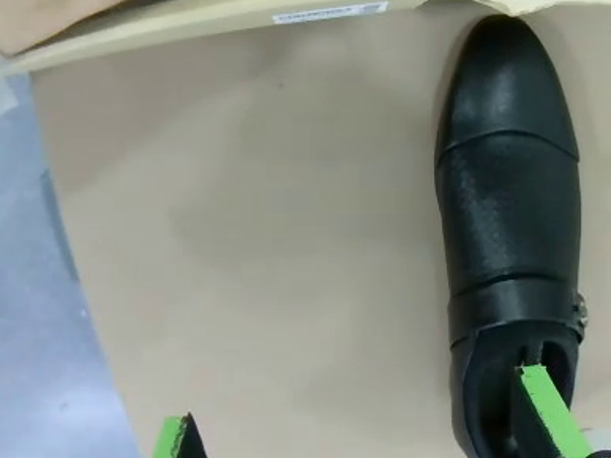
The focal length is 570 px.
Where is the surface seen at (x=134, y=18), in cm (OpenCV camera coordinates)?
(-6.9, -8.5, 21.3)

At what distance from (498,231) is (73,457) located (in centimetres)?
162.0

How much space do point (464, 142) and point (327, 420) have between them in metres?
0.227

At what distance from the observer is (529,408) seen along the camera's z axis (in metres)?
0.112

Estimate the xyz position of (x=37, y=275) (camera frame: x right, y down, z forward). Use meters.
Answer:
(-0.676, 0.113, 1.327)

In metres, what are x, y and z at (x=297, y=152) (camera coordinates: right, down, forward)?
(-0.005, -0.046, 0.340)

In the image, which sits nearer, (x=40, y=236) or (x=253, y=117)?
(x=253, y=117)

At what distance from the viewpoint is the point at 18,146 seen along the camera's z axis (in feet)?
4.021

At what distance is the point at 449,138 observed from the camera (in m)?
0.303

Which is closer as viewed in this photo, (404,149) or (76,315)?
(404,149)

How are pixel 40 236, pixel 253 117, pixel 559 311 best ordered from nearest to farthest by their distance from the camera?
1. pixel 559 311
2. pixel 253 117
3. pixel 40 236

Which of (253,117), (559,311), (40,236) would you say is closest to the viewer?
(559,311)

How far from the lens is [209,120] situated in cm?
33.7

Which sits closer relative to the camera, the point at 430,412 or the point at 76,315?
the point at 430,412

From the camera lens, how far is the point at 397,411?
1.306 feet

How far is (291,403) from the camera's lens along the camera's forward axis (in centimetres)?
40.0

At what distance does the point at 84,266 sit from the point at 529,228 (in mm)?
287

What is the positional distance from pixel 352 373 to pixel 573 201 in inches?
7.45

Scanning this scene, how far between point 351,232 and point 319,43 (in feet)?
0.385

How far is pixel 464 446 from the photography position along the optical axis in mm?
319

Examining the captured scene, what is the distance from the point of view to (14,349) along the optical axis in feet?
4.631

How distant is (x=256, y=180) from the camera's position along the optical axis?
347 mm

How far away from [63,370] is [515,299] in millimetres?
1411
